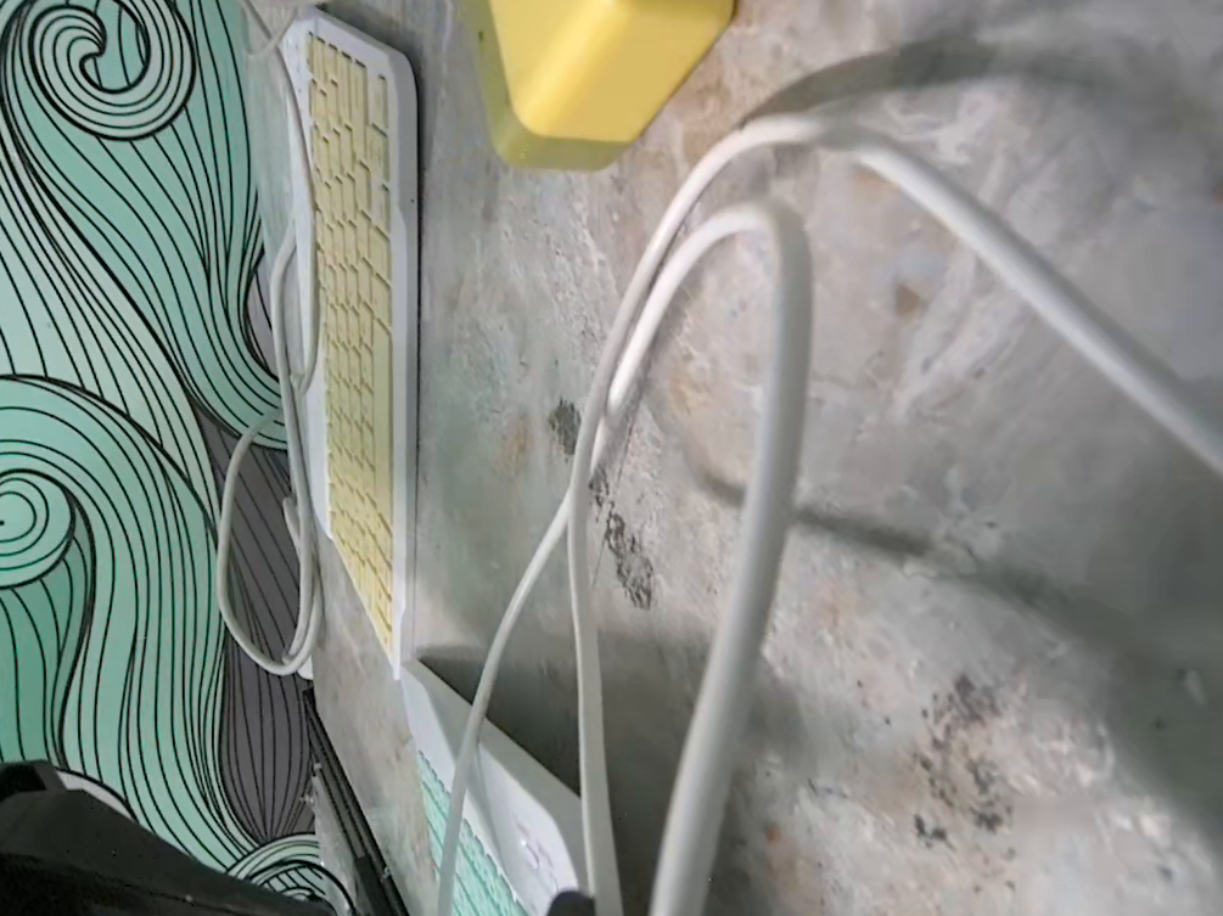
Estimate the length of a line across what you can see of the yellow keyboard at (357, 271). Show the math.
Physical size ~ 23.2 cm
Edges: (344, 51), (381, 640)
Apparent size = sqrt((381 - 344)**2 + (640 - 51)**2) = 590 px
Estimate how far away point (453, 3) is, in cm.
21.4
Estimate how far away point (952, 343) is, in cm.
10.2
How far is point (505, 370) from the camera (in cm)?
21.9
